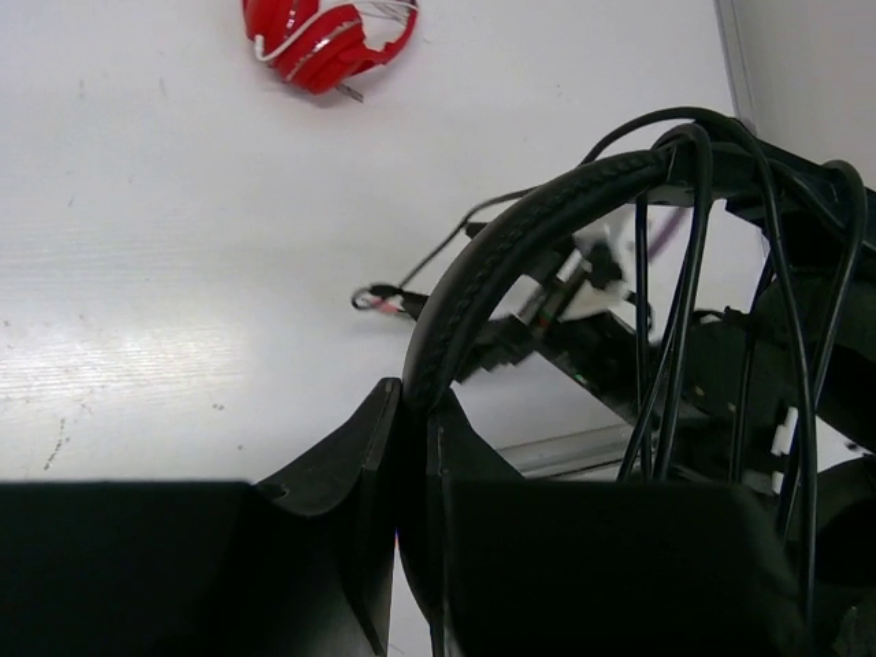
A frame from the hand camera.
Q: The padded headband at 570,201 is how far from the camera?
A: 12.4cm
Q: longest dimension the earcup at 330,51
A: 8.2cm
